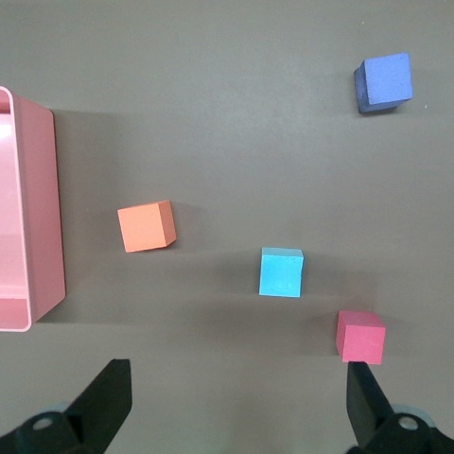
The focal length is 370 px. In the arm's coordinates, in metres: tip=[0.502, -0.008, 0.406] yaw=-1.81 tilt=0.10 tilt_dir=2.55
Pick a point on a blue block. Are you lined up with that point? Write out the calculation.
Blue block: at (384, 79)
Going straight down, the gripper lands at: (266, 223)
Offset right in the image ≈ 0.163 m
Offset up in the image ≈ 0.198 m
Image right, in the arm's axes = (cos(yaw), sin(yaw)) = (cos(-1.81), sin(-1.81)) = (-0.237, -0.972)
Image up, in the arm's axes = (-sin(yaw), cos(yaw)) = (0.972, -0.237)
Move = offset right × image right + offset up × image up = 0.163 × (-0.237, -0.972) + 0.198 × (0.972, -0.237) = (0.154, -0.205) m
Goal = tip + move = (0.502, -0.008) + (0.154, -0.205) = (0.656, -0.213) m
Length of the move = √(0.154² + (-0.205)²) = 0.256 m
Lined up (within 0.02 m)? 0.256 ≥ 0.02, so no
